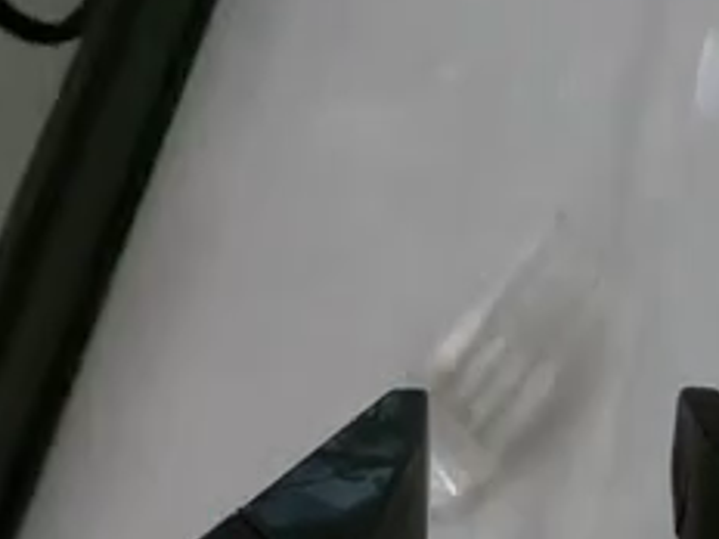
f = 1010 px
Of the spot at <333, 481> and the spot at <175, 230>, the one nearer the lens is the spot at <333, 481>.
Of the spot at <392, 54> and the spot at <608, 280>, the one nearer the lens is the spot at <608, 280>.
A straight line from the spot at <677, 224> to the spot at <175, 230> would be 4.5 inches long.
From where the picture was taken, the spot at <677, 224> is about 8.3 inches away.
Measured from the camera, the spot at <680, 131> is 8.6 inches away.
